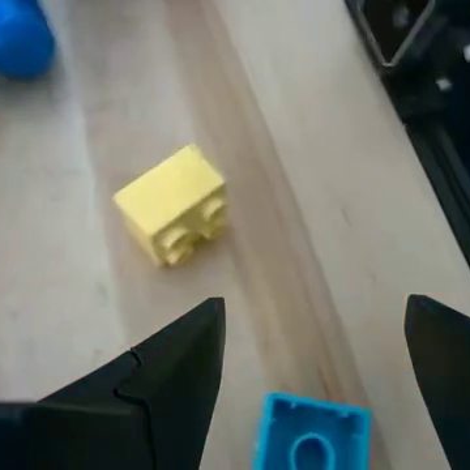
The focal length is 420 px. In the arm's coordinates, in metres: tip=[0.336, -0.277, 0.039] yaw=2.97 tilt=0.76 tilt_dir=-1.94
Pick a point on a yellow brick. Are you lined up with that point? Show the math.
Yellow brick: at (170, 203)
Going straight down, the gripper lands at: (284, 343)
Offset right in the image: about -0.042 m
Offset up in the image: about 0.037 m
Image right, in the arm's axes = (cos(yaw), sin(yaw)) = (cos(2.97), sin(2.97)) = (-0.985, 0.171)
Image up, in the arm's axes = (-sin(yaw), cos(yaw)) = (-0.171, -0.985)
Move = offset right * image right + offset up * image up = -0.042 * (-0.985, 0.171) + 0.037 * (-0.171, -0.985) = (0.035, -0.044) m
Goal = tip + move = (0.336, -0.277) + (0.035, -0.044) = (0.371, -0.321) m
Distance to move = sqrt(0.035^2 + (-0.044)^2) = 0.056 m
Lined up (within 0.02 m)? 0.056 >= 0.02, so no
